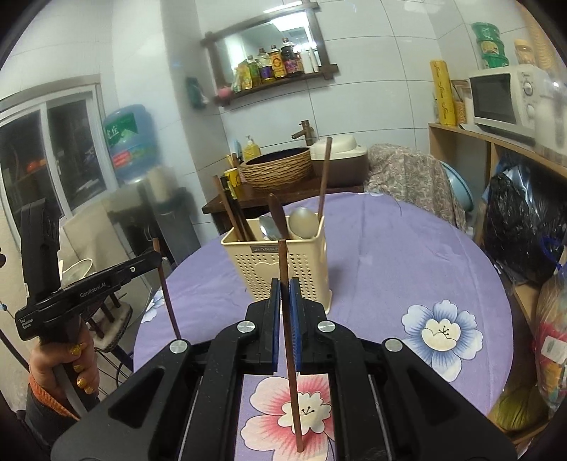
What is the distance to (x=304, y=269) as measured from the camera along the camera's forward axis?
0.288m

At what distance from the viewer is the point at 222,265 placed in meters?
0.535

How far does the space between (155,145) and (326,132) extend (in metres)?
0.976

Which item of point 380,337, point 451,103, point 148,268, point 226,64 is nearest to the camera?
point 148,268

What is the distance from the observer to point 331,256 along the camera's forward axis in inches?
18.29

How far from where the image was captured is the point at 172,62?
0.788 metres

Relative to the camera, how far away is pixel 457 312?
244 mm

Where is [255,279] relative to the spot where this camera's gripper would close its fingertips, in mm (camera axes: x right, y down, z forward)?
(-45, 41, 198)

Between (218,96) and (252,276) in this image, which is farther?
(218,96)

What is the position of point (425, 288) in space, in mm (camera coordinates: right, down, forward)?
(247, 103, 312)

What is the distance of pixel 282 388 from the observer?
23.5cm

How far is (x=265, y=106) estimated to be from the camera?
117.7 centimetres

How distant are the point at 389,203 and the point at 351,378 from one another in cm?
62.8

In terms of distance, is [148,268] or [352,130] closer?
[148,268]

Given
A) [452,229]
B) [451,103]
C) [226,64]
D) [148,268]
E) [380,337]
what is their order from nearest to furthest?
[148,268], [380,337], [452,229], [451,103], [226,64]

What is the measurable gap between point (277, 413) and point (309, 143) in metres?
1.203

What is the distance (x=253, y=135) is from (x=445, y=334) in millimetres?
1362

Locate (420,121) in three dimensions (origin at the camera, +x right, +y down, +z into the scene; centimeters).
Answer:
(80.5, -63.2, 98.5)

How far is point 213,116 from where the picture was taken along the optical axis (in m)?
1.179

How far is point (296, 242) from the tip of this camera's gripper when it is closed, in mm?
139

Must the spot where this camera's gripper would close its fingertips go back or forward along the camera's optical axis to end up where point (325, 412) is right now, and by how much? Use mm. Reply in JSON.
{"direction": "forward", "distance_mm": 61}

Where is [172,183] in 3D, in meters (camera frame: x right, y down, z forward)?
(-0.635, -0.256, 1.111)

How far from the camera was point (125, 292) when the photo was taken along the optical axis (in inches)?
39.05

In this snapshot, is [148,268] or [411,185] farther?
[411,185]

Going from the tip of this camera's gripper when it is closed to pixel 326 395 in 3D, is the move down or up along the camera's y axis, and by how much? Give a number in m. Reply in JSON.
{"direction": "down", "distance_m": 0.174}

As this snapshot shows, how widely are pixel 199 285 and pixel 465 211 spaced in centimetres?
121.7

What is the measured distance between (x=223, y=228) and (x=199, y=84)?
0.886 metres
